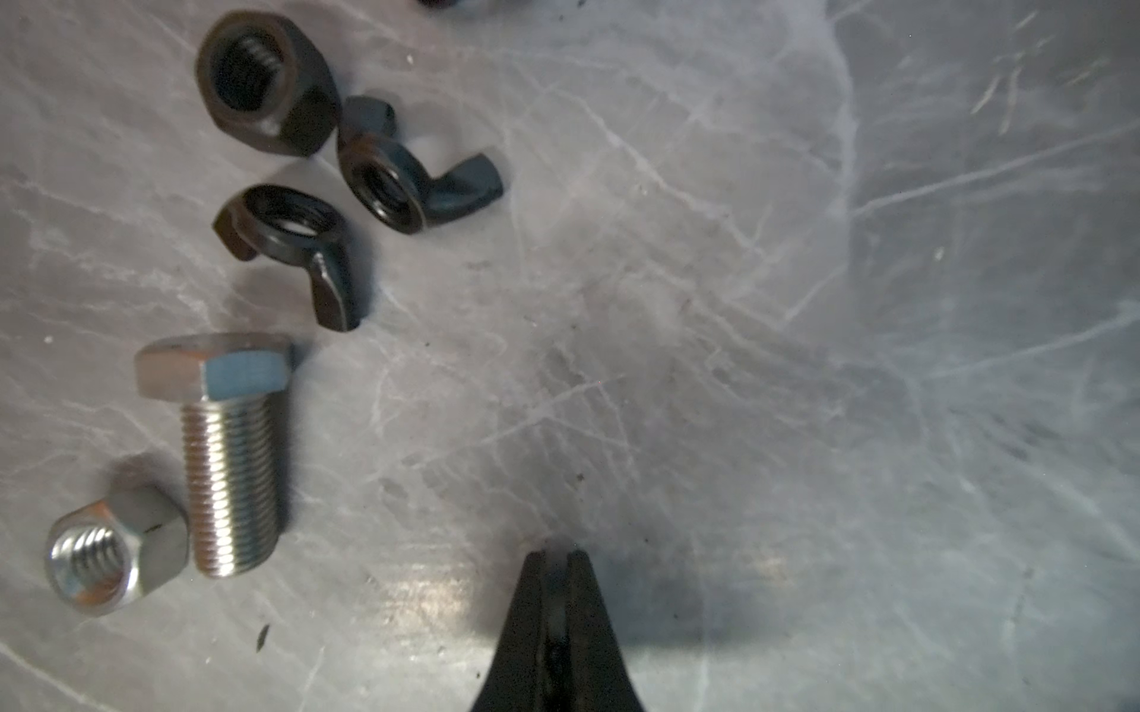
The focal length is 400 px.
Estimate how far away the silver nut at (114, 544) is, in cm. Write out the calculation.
True size ≈ 2.3 cm
Edges: (95, 502), (139, 598)
Apparent size = √((139 − 95)² + (598 − 502)²) = 106 px
Distance from the camera = focal length × true size ÷ apparent size = 400 × 2.3 ÷ 106 = 8.7 cm
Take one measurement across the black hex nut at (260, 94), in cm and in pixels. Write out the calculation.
True size ≈ 2.5 cm
Edges: (231, 136), (304, 34)
Apparent size = √((304 − 231)² + (136 − 34)²) = 125 px
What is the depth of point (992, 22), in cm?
8.6
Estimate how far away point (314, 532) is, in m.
0.101
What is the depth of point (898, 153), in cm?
8.9
